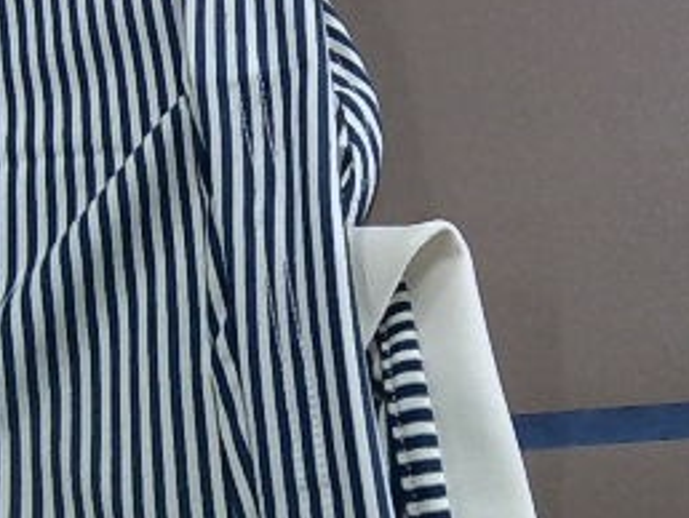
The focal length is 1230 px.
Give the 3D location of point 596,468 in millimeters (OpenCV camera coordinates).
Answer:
(65, 54, 314)

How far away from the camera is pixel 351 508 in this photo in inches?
11.80

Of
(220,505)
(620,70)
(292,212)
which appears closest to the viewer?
(220,505)

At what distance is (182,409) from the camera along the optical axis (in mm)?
335

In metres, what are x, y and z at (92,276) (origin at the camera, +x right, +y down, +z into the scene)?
(-0.073, 0.005, 0.358)

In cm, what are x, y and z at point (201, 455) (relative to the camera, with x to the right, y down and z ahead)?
(-3.8, 5.3, 32.8)

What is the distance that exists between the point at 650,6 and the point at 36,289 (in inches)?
7.76

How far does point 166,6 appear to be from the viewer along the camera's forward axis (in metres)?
0.393

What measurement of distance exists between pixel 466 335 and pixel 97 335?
10.8cm

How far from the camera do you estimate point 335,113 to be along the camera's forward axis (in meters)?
0.359

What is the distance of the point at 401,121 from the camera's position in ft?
1.228

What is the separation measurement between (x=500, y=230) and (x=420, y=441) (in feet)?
0.234

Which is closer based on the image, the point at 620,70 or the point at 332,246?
the point at 332,246

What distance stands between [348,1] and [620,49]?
0.285 ft

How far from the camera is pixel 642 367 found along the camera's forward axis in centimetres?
32.4

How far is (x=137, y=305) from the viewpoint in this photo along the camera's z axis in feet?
1.173

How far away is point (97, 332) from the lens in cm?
35.6

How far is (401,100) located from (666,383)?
0.388ft

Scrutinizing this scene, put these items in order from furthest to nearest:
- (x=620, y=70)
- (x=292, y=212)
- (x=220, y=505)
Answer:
1. (x=620, y=70)
2. (x=292, y=212)
3. (x=220, y=505)

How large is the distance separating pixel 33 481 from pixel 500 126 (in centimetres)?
16.8

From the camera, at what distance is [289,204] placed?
13.61 inches
